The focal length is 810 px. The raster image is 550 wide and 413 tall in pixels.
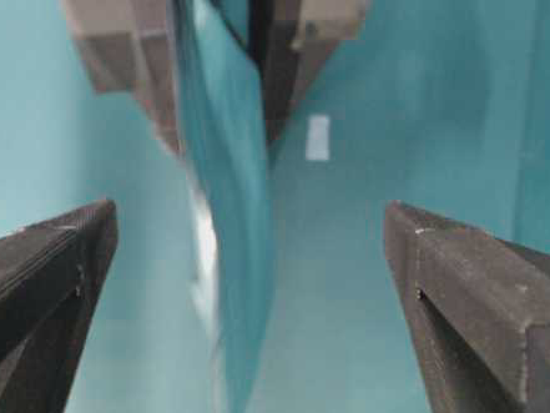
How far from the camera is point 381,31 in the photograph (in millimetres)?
329

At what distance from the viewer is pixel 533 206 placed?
34.9 cm

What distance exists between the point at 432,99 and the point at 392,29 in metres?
0.033

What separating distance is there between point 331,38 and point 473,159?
0.434ft

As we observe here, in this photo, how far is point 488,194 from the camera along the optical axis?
0.347m

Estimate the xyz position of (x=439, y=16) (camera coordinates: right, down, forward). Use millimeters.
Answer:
(67, -77, 330)

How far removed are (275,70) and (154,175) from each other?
108mm

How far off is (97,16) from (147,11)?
13mm

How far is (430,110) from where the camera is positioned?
1.108 ft

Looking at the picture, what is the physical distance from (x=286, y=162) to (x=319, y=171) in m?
0.015

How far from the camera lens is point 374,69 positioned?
1.091ft

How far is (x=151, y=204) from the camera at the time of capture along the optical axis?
1.111 feet

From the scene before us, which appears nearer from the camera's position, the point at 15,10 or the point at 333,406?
the point at 15,10

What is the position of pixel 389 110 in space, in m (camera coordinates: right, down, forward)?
(0.048, -0.040, 0.337)

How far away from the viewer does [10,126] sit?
1.078ft

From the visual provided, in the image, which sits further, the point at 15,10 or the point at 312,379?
the point at 312,379

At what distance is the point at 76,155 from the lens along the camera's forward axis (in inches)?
13.09

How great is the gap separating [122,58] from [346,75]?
0.129m

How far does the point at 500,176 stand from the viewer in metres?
0.346

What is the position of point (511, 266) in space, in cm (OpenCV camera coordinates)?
(3.2, 0.8, 11.0)
